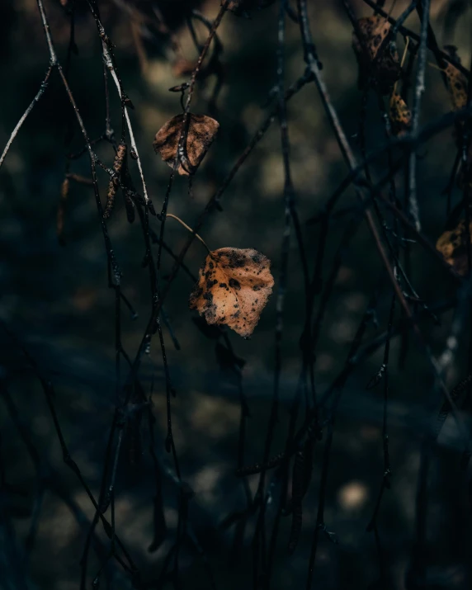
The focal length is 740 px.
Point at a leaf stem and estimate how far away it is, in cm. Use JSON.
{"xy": [187, 228], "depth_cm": 30.9}
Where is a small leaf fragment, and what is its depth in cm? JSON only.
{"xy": [233, 288], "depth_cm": 32.7}
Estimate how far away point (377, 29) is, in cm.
34.4
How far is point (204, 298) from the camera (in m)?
0.328
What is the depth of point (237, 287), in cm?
32.7
